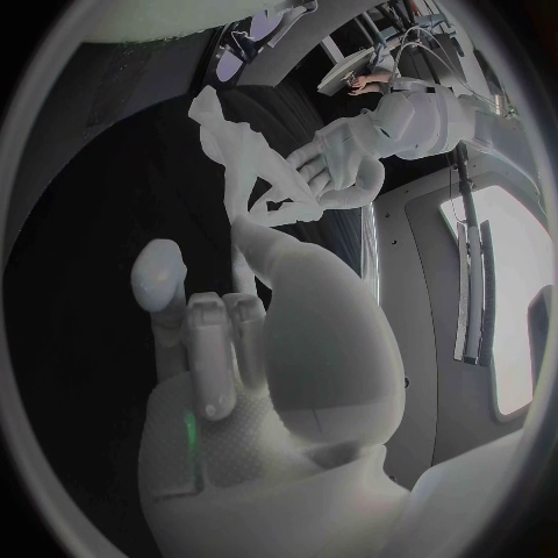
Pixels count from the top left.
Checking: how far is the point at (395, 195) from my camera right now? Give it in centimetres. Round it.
192 cm
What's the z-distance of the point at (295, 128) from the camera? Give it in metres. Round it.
1.07 m
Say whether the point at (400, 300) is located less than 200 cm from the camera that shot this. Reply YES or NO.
YES
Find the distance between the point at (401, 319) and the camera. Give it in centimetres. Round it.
113 cm
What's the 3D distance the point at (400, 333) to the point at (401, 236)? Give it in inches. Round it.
41 in
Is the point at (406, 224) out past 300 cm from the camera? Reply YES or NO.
NO
